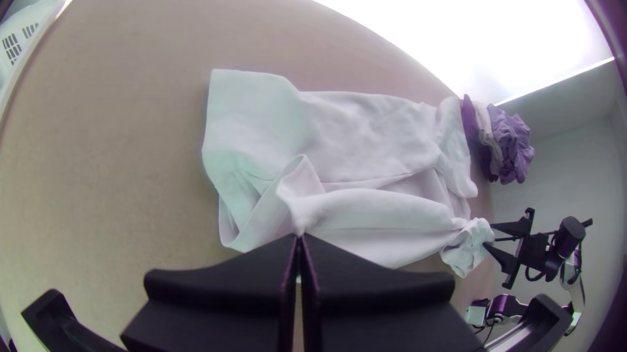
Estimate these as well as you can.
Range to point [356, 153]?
around 26.7 centimeters

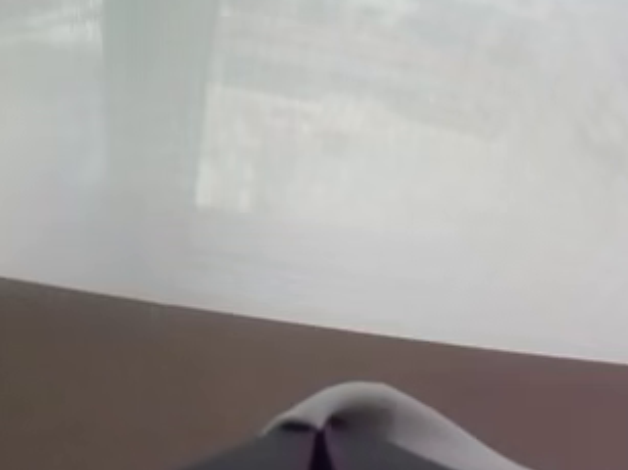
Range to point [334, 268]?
around 67.2 centimeters

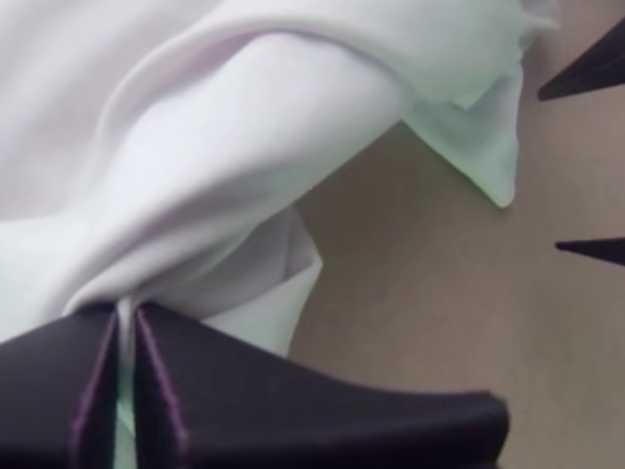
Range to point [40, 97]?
around 16.8 centimeters

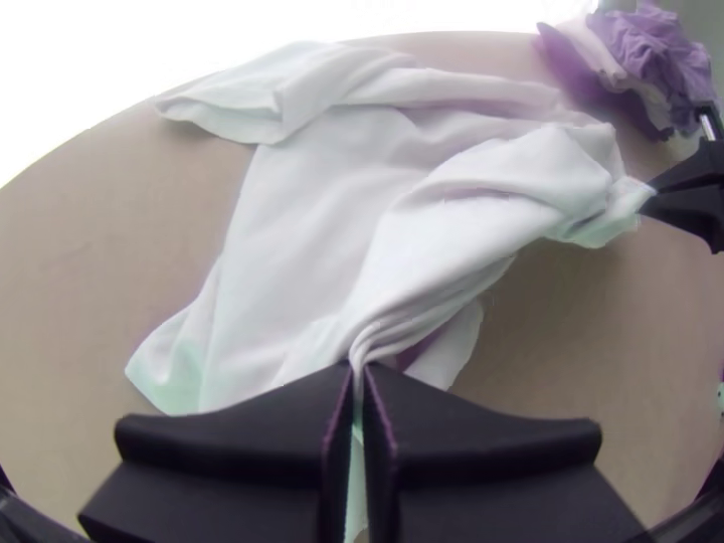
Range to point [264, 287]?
around 20.9 centimeters

